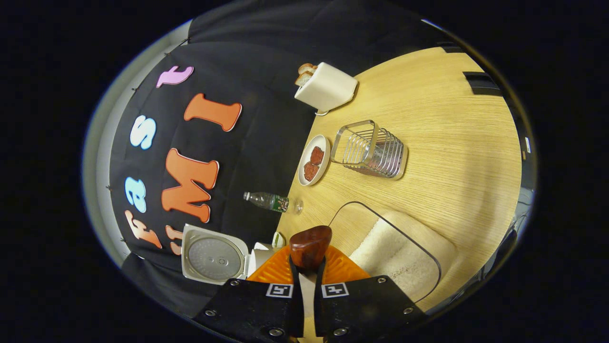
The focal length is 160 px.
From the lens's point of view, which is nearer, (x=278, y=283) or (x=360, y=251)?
(x=278, y=283)

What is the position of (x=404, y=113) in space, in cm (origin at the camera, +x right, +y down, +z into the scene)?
(19.4, -13.9, 23.8)

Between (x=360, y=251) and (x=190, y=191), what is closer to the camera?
(x=360, y=251)

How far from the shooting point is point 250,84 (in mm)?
599

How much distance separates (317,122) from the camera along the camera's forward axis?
69.3 cm

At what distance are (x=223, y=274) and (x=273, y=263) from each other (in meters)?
0.43

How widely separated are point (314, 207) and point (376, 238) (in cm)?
29.4

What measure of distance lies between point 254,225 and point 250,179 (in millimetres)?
285

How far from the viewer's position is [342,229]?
1.072ft

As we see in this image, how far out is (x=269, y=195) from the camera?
1.680 feet

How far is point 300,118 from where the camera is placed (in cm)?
73.2

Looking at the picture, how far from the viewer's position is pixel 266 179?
729mm

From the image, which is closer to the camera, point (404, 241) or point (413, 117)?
point (404, 241)

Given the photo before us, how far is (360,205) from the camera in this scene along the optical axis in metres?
0.30

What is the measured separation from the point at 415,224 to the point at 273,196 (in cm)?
44.2

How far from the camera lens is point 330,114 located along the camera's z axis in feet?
1.86

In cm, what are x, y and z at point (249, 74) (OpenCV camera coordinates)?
(-29.8, -58.1, 58.0)

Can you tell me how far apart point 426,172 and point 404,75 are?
0.27 meters

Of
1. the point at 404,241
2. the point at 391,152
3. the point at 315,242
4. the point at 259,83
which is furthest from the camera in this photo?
the point at 259,83

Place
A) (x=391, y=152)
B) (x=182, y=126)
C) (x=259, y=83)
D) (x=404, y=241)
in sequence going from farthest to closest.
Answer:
(x=259, y=83), (x=182, y=126), (x=391, y=152), (x=404, y=241)

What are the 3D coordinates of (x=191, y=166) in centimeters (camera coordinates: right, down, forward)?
(-54.6, -4.4, 56.6)

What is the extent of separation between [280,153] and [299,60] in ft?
2.08

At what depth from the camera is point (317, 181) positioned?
1.693ft
